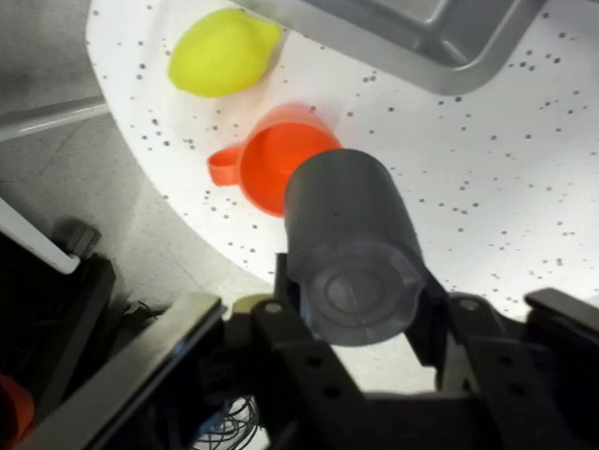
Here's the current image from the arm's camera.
Who's farther from the camera here, the grey cup at [352, 202] or the spot at pixel [487, 115]?
the spot at pixel [487, 115]

What's the depth to the yellow lemon at [223, 53] in m?
around 0.230 meters

0.41 meters: is the orange cup at [276, 155] farther than that from the camera? Yes or no?
no

Looking at this photo, is the spot at pixel [327, 414] or the spot at pixel [330, 295] farther from where the picture was taken?
the spot at pixel [330, 295]

What is the distance between the camera and the spot at pixel [489, 370] in m?
around 0.095 meters

Using depth, how far is the spot at pixel [489, 370] from the orange cup at [276, 155] in m?
around 0.212 meters

Now determine: the spot at pixel [160, 151] or the spot at pixel [427, 399], which is farther from the camera?
the spot at pixel [160, 151]

